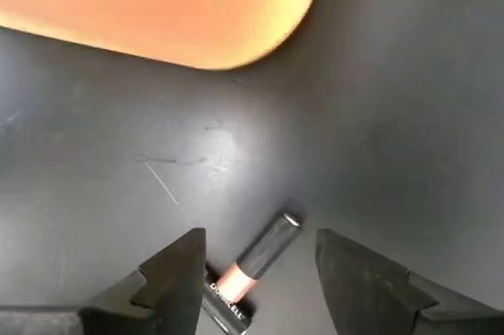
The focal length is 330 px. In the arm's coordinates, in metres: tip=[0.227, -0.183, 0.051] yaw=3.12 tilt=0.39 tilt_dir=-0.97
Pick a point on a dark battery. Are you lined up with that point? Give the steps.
Dark battery: pixel (256, 268)
Spot straight below the gripper: (274, 225)
Offset right in the picture ≈ -0.009 m
Offset up in the picture ≈ -0.021 m
Picture right, in the arm's axes = (cos(yaw), sin(yaw)) = (cos(3.12), sin(3.12)) = (-1.000, 0.022)
Picture up, in the arm's axes = (-sin(yaw), cos(yaw)) = (-0.022, -1.000)
Move = offset right * picture right + offset up * picture up = -0.009 * (-1.000, 0.022) + (-0.021) * (-0.022, -1.000) = (0.009, 0.021) m
Goal = tip + move = (0.227, -0.183) + (0.009, 0.021) = (0.236, -0.162) m
Length of the move = sqrt(0.009^2 + 0.021^2) = 0.023 m
Lined up (within 0.02 m)? 0.023 >= 0.02, so no
